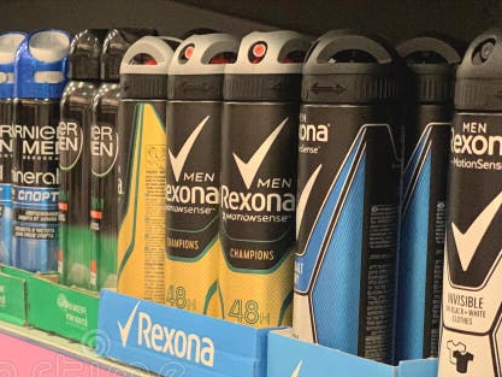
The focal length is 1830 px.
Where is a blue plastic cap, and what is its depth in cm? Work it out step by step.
Pixel: (42, 65)
Opposite edges: (29, 96), (55, 30)
Size in pixels = sqrt((55 - 29)**2 + (96 - 30)**2) = 71 px
True size ~ 4.4 cm
Depth = focal length * true size / size in pixels = 1830 * 4.4 / 71 = 113.4 cm
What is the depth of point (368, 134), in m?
0.855
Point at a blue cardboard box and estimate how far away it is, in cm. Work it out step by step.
Pixel: (184, 346)
Opposite edges: (98, 318), (265, 373)
Size in pixels = sqrt((265 - 98)**2 + (373 - 318)**2) = 176 px
True size ~ 9.2 cm
Depth = focal length * true size / size in pixels = 1830 * 9.2 / 176 = 95.7 cm
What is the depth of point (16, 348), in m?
1.117
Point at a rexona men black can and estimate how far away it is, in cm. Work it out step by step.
Pixel: (349, 194)
Opposite edges: (344, 351), (352, 33)
Size in pixels = sqrt((352 - 344)**2 + (351 - 33)**2) = 318 px
True size ~ 15.1 cm
Depth = focal length * true size / size in pixels = 1830 * 15.1 / 318 = 86.9 cm
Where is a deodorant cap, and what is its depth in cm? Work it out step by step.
Pixel: (353, 70)
Opposite edges: (302, 70), (405, 71)
Size in pixels = sqrt((405 - 302)**2 + (71 - 70)**2) = 103 px
True size ~ 4.8 cm
Depth = focal length * true size / size in pixels = 1830 * 4.8 / 103 = 85.3 cm
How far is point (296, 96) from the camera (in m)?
0.902
